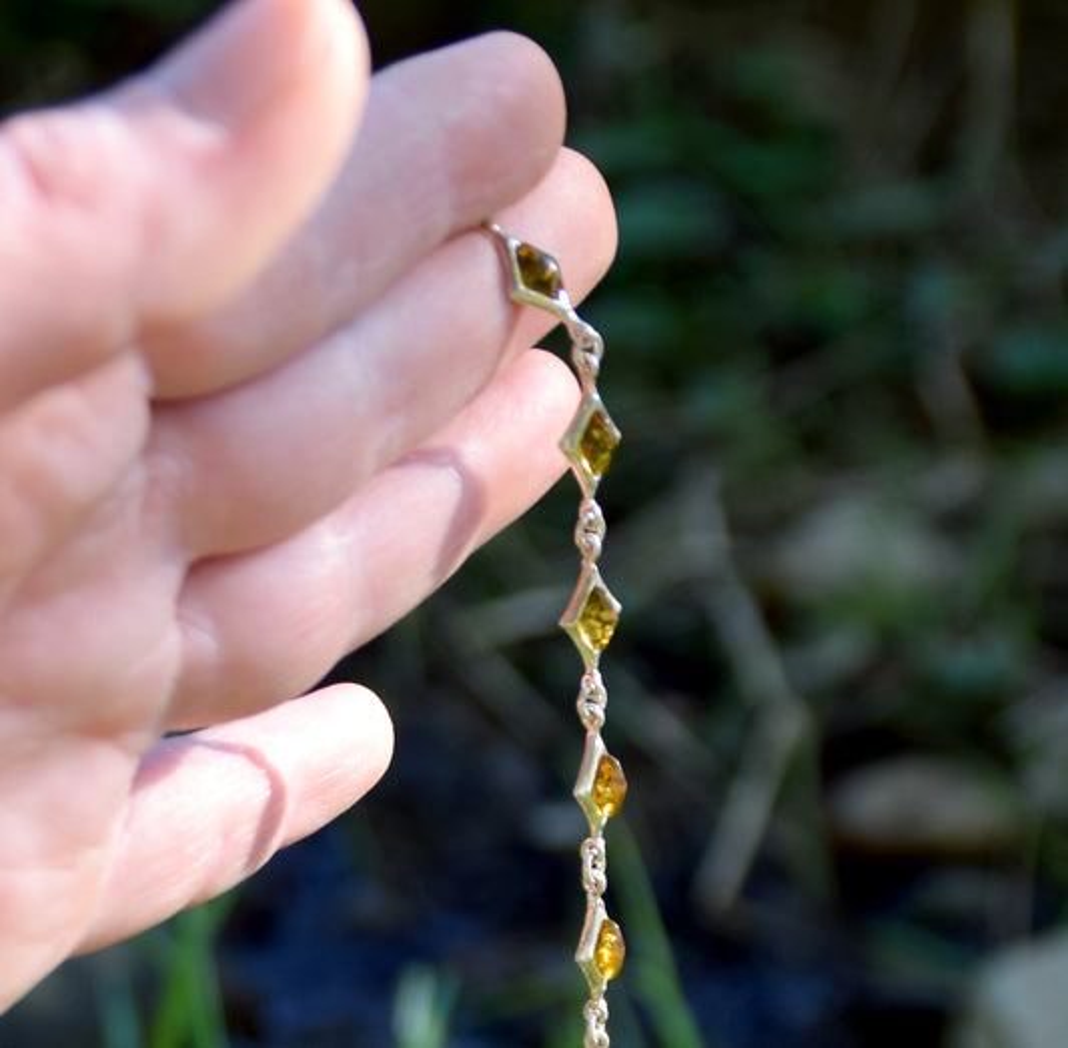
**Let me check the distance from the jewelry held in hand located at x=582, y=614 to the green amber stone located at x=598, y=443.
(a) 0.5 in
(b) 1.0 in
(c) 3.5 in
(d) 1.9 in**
(b)

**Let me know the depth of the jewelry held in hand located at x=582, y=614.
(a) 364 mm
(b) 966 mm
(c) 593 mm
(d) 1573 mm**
(a)

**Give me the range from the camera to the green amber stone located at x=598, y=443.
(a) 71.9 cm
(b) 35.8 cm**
(b)

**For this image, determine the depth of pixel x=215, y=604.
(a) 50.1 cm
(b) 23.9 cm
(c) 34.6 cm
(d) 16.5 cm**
(c)

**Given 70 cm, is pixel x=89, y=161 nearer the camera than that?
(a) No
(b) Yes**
(b)

